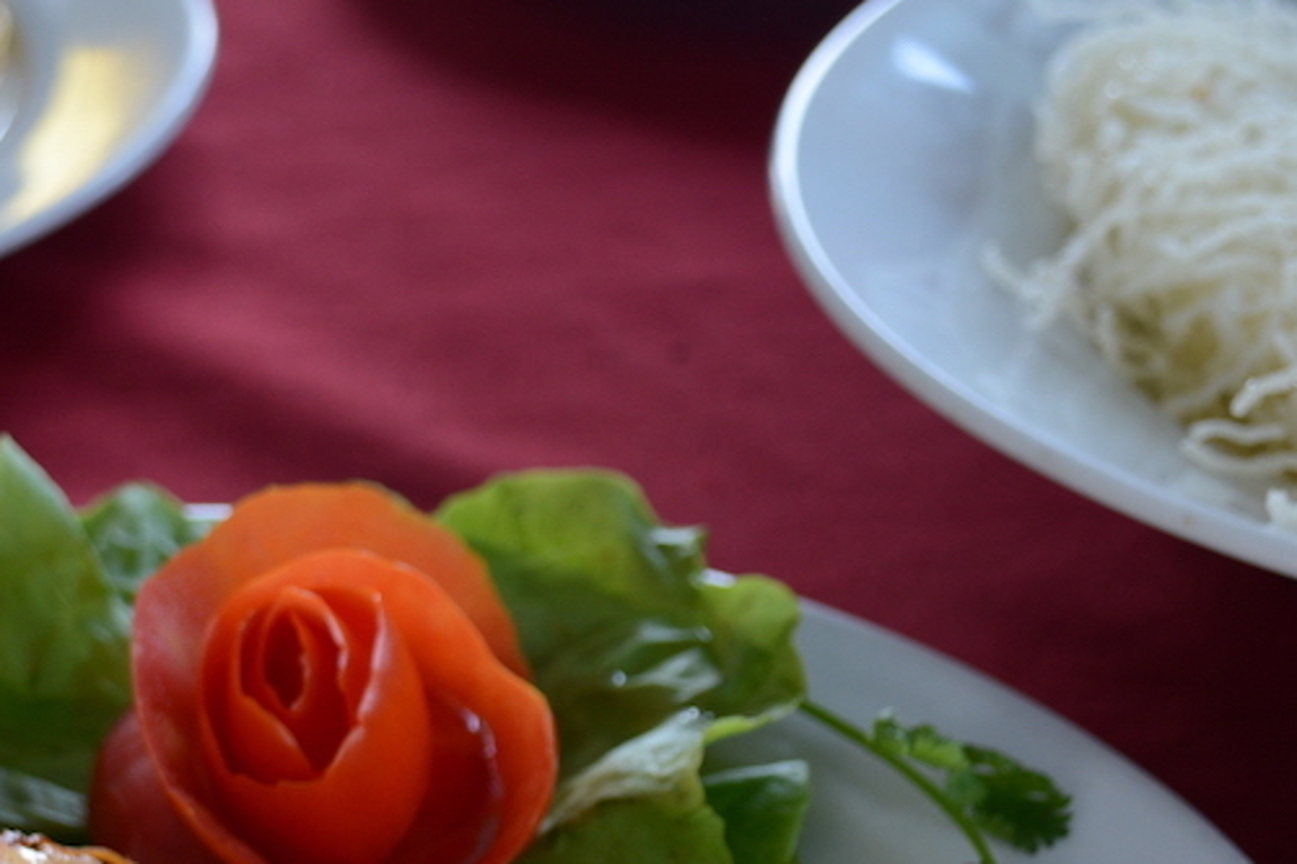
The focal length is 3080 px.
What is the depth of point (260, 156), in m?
0.73
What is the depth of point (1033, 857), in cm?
46.4
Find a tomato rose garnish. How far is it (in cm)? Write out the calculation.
Position in the image: (325, 712)
Endpoints: (130, 681), (556, 743)
Size in the image = sqrt((556 - 130)^2 + (743 - 681)^2) = 430 px
True size: about 6.6 cm
Distance = focal length * true size / size in the image = 3080 * 6.6 / 430 = 47.3 cm
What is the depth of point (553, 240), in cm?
69.3
